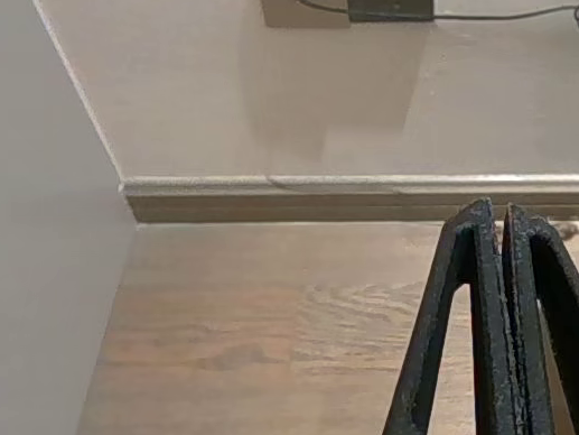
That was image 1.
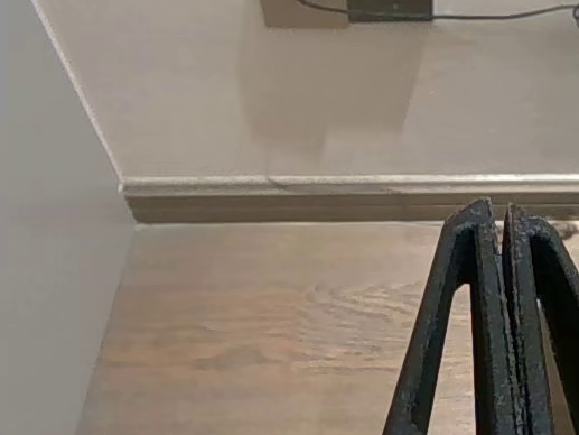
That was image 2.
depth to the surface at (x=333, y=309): 32.7 inches.
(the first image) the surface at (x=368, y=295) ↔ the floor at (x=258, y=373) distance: 6.0 inches.
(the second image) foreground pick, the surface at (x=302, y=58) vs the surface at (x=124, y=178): The surface at (x=302, y=58).
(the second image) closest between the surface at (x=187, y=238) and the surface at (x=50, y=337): The surface at (x=50, y=337).
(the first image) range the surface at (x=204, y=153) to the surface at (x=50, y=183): 7.0 inches.
